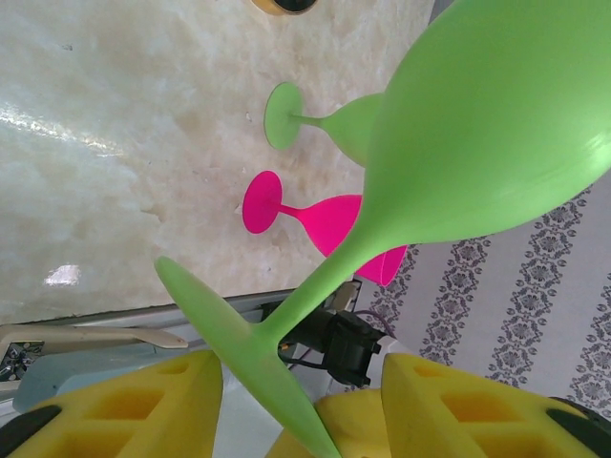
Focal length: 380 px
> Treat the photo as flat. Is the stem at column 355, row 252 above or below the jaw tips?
above
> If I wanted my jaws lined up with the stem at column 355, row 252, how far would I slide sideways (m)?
right: 0.016m
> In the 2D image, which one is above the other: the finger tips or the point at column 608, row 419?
the finger tips
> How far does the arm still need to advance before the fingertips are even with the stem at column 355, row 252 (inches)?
~1.2in
